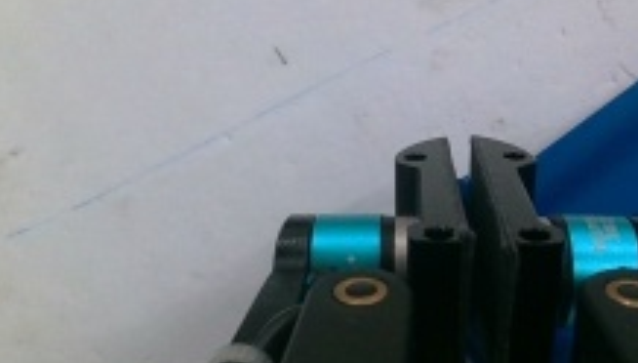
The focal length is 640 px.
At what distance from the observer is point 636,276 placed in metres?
0.07

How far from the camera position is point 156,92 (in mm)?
148

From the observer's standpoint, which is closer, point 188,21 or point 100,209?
point 100,209

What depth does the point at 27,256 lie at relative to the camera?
0.13 metres

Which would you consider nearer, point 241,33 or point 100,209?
point 100,209

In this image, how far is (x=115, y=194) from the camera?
13.6 cm

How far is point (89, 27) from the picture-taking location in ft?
0.52

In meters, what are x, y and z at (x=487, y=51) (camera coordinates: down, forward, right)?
(-0.031, 0.149, 0.041)

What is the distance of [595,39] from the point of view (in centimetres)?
14.9

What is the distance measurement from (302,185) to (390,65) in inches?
1.47

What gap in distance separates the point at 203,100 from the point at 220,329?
2.07 inches

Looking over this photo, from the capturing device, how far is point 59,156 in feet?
0.46

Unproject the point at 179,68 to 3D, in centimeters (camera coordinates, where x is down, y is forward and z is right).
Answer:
(-2.6, 15.1, -3.1)

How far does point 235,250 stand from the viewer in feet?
0.42

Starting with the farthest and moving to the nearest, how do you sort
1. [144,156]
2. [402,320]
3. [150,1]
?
1. [150,1]
2. [144,156]
3. [402,320]

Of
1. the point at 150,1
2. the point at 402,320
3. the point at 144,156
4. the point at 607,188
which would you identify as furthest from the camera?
the point at 150,1

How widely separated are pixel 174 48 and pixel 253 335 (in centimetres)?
9.4

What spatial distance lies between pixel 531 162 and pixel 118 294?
8.0 cm

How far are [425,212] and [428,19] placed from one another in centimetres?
8.2

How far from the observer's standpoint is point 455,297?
8.1 centimetres

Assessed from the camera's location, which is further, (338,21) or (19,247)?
(338,21)

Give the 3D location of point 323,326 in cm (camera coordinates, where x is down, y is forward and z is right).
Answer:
(1.5, 6.8, 0.1)

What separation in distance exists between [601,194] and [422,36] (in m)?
0.06
